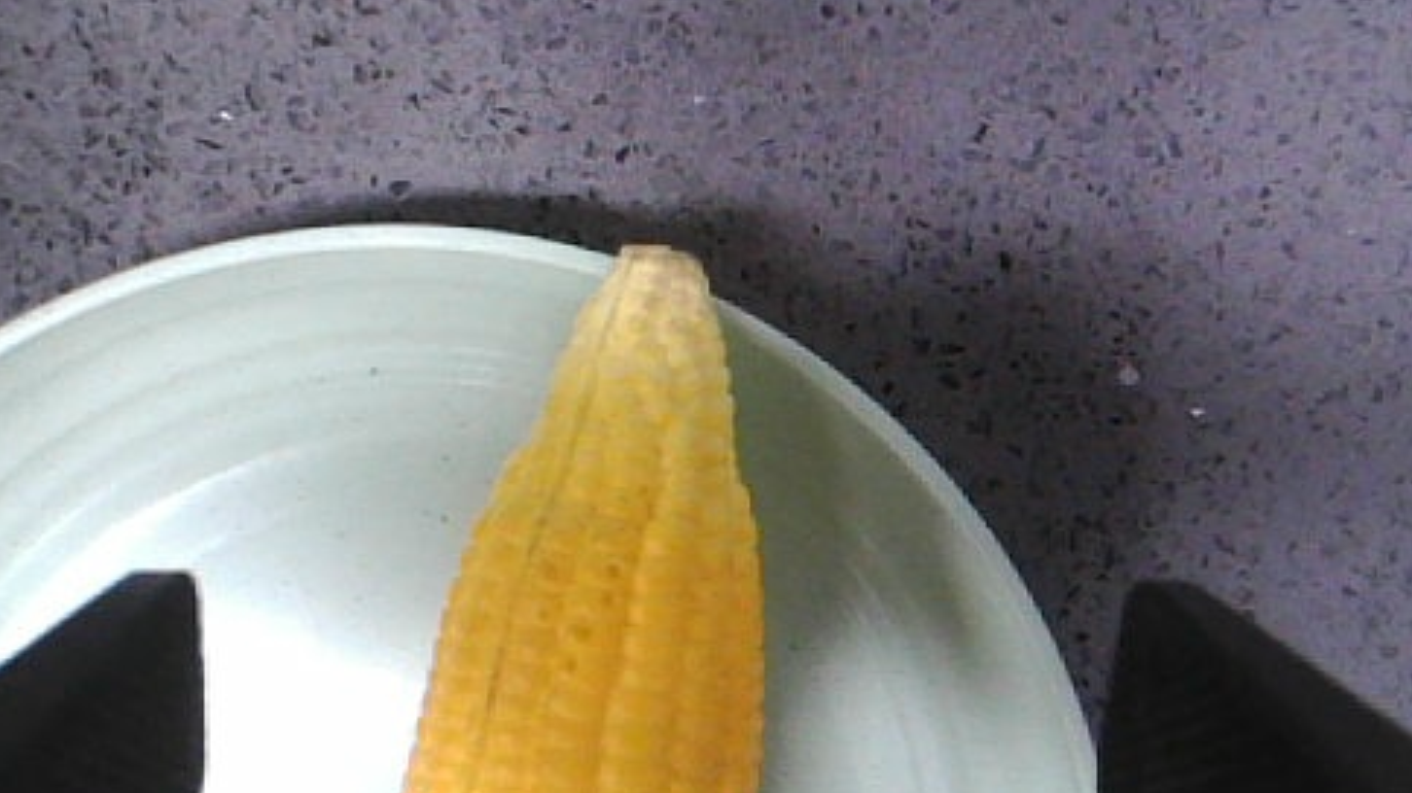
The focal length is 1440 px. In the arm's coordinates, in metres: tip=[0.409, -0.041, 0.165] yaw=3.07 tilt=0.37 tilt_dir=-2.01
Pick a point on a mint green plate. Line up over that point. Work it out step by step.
Mint green plate: pixel (278, 418)
Spot straight below the gripper: (620, 588)
Offset right in the picture ≈ -0.042 m
Offset up in the picture ≈ 0.014 m
Picture right, in the arm's axes = (cos(yaw), sin(yaw)) = (cos(3.07), sin(3.07)) = (-0.997, 0.072)
Picture up, in the arm's axes = (-sin(yaw), cos(yaw)) = (-0.072, -0.997)
Move = offset right × picture right + offset up × picture up = -0.042 × (-0.997, 0.072) + 0.014 × (-0.072, -0.997) = (0.041, -0.017) m
Goal = tip + move = (0.409, -0.041) + (0.041, -0.017) = (0.450, -0.058) m
Distance to move = √(0.041² + (-0.017)²) = 0.044 m
Lined up already (within 0.02 m)? 0.044 ≥ 0.02, so no
